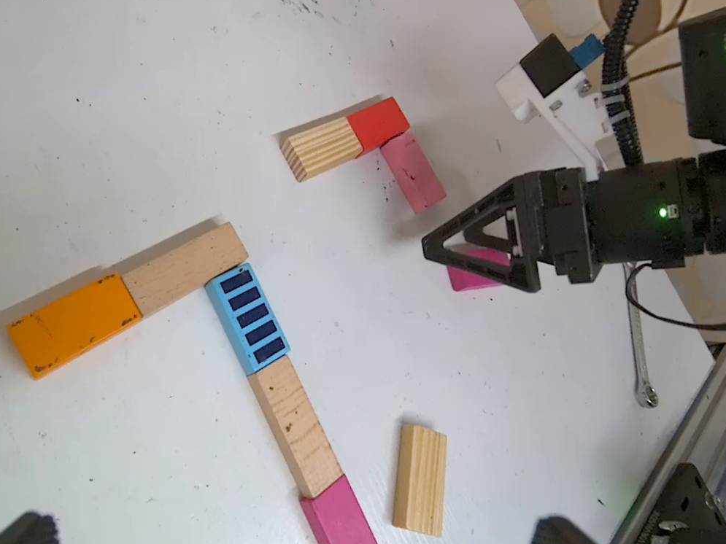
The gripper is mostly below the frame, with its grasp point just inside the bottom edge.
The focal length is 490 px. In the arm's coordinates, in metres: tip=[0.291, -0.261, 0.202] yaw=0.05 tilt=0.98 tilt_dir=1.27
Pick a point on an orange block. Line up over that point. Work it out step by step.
Orange block: pixel (97, 311)
Where the gripper would land: (127, 515)
Gap right in the picture ≈ -0.031 m
Gap up in the picture ≈ 0.090 m
Picture right, in the arm's axes = (cos(yaw), sin(yaw)) = (cos(0.05), sin(0.05)) = (0.999, 0.050)
Picture up, in the arm's axes = (-sin(yaw), cos(yaw)) = (-0.050, 0.999)
Move = gap right × picture right + gap up × picture up = -0.031 × (0.999, 0.050) + 0.090 × (-0.050, 0.999) = (-0.035, 0.088) m
Target = tip + move = (0.291, -0.261) + (-0.035, 0.088) = (0.256, -0.173) m
Length of the move = √((-0.035)² + 0.088²) = 0.095 m
Already lined up (within 0.02 m)? 0.095 ≥ 0.02, so no
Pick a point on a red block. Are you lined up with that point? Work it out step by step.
Red block: pixel (379, 123)
Where the gripper would land: (127, 515)
Gap right in the picture ≈ 0.155 m
Gap up in the picture ≈ 0.266 m
Picture right, in the arm's axes = (cos(yaw), sin(yaw)) = (cos(0.05), sin(0.05)) = (0.999, 0.050)
Picture up, in the arm's axes = (-sin(yaw), cos(yaw)) = (-0.050, 0.999)
Move = gap right × picture right + gap up × picture up = 0.155 × (0.999, 0.050) + 0.266 × (-0.050, 0.999) = (0.142, 0.273) m
Target = tip + move = (0.291, -0.261) + (0.142, 0.273) = (0.433, 0.012) m
Length of the move = √(0.142² + 0.273²) = 0.308 m
Lined up (within 0.02 m)? 0.308 ≥ 0.02, so no
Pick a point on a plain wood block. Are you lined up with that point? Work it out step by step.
Plain wood block: pixel (179, 272)
Where the gripper would land: (127, 515)
Gap right in the picture ≈ 0.010 m
Gap up in the picture ≈ 0.118 m
Picture right, in the arm's axes = (cos(yaw), sin(yaw)) = (cos(0.05), sin(0.05)) = (0.999, 0.050)
Picture up, in the arm's axes = (-sin(yaw), cos(yaw)) = (-0.050, 0.999)
Move = gap right × picture right + gap up × picture up = 0.010 × (0.999, 0.050) + 0.118 × (-0.050, 0.999) = (0.004, 0.118) m
Target = tip + move = (0.291, -0.261) + (0.004, 0.118) = (0.295, -0.143) m
Length of the move = √(0.004² + 0.118²) = 0.118 m
Lined up (within 0.02 m)? 0.118 ≥ 0.02, so no
